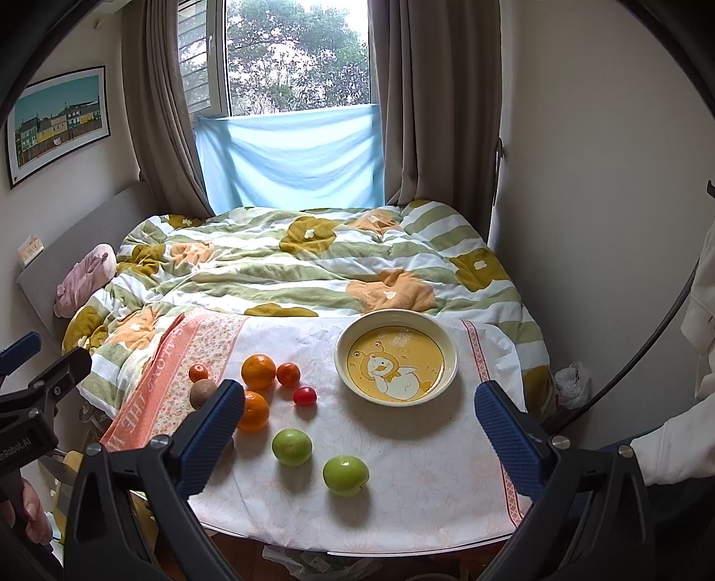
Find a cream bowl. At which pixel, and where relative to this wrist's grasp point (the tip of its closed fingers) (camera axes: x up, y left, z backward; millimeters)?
(449,358), offset (-49, -147, -293)

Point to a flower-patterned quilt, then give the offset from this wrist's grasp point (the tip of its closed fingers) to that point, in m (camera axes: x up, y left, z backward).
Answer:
(313,268), offset (0.167, 0.161, -0.832)

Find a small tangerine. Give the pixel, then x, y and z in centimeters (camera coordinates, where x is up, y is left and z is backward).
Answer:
(287,374), at (-10.6, 10.9, -40.3)

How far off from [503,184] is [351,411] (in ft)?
4.383

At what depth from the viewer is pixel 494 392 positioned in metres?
0.096

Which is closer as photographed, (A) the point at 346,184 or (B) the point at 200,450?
(B) the point at 200,450

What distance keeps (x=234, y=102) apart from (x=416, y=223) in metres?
1.293

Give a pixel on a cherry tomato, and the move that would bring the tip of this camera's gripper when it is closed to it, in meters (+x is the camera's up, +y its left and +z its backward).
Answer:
(305, 396), offset (-0.096, 0.079, -0.251)

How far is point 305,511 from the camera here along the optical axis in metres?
0.266

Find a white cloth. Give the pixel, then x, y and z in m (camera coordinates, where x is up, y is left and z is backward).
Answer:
[402,483], at (-0.228, -0.057, -0.295)

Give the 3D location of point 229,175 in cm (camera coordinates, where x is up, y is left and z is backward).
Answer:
(81.5, 80.9, -144.1)

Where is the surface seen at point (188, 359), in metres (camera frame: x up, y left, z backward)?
(-0.105, 0.333, -0.455)

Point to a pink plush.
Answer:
(85, 279)

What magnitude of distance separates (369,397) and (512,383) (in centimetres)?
23.1

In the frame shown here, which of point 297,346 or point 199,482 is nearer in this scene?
point 199,482

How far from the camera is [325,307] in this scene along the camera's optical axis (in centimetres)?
82.7

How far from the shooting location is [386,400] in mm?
386

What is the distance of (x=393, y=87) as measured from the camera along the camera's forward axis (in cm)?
94.9

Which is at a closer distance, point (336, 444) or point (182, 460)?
point (182, 460)

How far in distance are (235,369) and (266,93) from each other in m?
1.542

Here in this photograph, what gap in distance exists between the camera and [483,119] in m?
1.042

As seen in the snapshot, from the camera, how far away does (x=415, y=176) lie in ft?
3.880

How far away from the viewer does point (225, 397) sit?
0.093 meters
